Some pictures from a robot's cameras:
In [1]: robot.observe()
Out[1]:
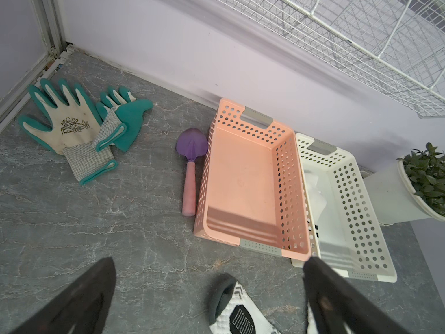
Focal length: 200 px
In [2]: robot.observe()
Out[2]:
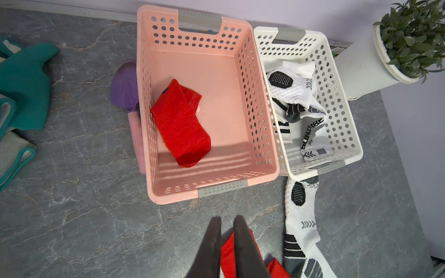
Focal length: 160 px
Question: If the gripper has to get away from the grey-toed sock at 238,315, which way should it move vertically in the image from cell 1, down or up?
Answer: up

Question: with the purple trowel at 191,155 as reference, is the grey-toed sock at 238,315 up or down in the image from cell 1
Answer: down

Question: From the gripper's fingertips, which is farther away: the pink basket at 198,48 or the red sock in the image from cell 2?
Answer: pink basket

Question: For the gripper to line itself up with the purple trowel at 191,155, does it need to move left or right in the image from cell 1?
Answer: left

